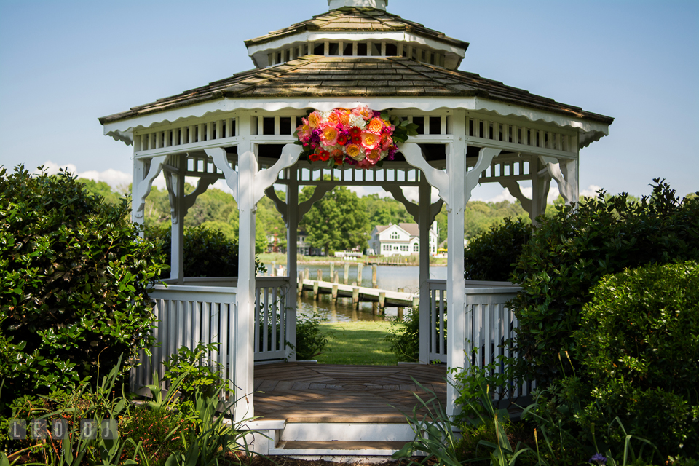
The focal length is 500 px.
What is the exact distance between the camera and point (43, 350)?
3.66m

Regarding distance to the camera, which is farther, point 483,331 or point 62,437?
point 483,331

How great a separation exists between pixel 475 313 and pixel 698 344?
1938mm

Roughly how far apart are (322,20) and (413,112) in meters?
2.11

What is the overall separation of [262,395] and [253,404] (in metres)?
0.63

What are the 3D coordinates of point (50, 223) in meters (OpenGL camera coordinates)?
(-2.28, 0.08, -3.78)

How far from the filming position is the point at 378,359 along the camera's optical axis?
8984 millimetres

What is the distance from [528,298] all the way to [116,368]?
3.05 meters

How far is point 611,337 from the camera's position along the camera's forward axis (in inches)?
109

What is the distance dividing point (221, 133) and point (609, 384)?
3542 mm

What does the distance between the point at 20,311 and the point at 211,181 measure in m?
3.34

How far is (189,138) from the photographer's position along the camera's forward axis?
4664mm

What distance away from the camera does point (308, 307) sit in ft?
73.9

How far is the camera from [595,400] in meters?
2.91

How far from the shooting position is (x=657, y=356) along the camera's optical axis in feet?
8.54

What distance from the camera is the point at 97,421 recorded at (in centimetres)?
330

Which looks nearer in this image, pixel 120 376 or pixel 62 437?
pixel 62 437

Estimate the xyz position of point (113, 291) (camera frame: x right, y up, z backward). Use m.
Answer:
(-1.89, -0.47, -3.95)

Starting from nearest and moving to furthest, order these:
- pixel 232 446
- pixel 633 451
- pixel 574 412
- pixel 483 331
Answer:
pixel 633 451 → pixel 574 412 → pixel 232 446 → pixel 483 331

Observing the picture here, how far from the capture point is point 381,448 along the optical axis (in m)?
3.86

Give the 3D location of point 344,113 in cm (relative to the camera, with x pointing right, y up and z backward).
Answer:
(-4, 96, -401)

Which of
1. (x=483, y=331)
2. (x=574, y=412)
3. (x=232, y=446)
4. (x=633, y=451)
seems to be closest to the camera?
(x=633, y=451)

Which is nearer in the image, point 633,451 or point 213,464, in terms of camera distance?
point 633,451
